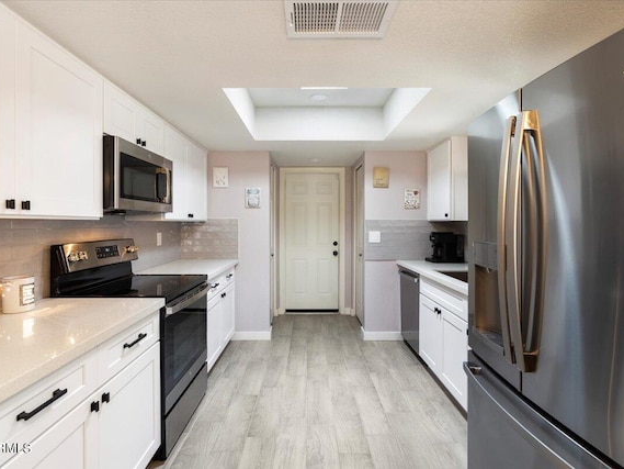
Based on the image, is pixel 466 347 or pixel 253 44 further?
pixel 466 347

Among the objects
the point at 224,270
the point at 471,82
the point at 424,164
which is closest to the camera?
the point at 471,82

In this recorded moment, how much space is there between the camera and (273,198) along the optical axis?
4.33 m

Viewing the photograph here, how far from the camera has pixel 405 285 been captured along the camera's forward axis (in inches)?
138

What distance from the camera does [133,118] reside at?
2.07 m

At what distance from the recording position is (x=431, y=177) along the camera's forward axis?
357 cm

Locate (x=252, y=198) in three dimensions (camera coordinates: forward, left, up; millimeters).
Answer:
(3665, 684, 415)

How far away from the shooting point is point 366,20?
4.40 ft

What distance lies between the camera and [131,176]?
1.94 metres

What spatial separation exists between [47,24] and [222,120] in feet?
4.24

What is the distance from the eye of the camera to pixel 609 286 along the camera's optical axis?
77 cm

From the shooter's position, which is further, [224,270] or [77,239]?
[224,270]

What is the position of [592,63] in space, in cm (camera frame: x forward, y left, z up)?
(82, -70, 43)

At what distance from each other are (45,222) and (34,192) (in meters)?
0.53

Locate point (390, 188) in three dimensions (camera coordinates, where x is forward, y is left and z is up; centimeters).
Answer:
(374, -91, 53)

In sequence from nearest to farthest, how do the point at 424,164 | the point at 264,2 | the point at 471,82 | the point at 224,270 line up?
1. the point at 264,2
2. the point at 471,82
3. the point at 224,270
4. the point at 424,164

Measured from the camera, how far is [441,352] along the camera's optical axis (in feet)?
8.45

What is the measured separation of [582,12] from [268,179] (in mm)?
2856

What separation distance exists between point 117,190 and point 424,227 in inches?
123

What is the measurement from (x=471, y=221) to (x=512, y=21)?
2.78 ft

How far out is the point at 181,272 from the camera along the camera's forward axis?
8.89 feet

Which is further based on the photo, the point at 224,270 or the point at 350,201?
the point at 350,201

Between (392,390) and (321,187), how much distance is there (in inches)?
114
